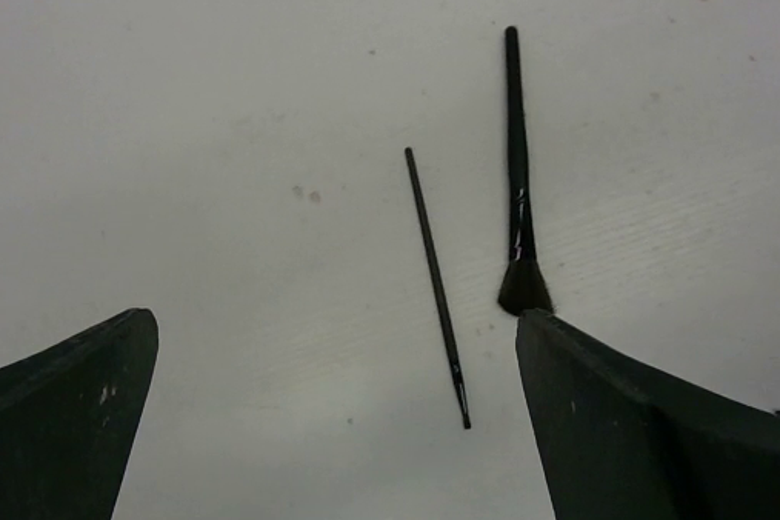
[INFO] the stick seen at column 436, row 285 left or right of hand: right
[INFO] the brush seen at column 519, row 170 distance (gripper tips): 8.9 inches
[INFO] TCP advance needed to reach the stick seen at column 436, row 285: 4.7 inches
